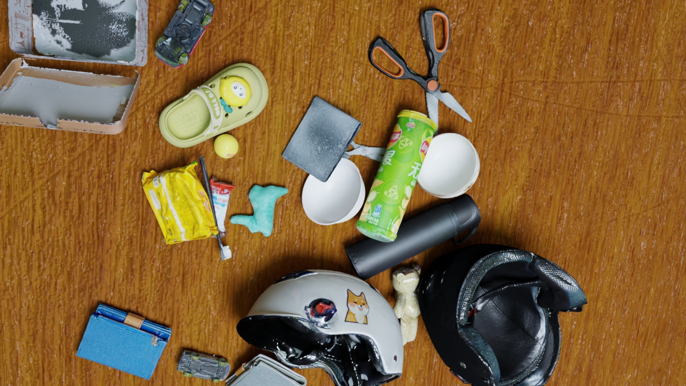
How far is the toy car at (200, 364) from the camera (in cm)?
87.9
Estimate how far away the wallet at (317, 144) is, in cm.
82.9
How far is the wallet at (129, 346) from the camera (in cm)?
84.8
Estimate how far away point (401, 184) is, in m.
0.80
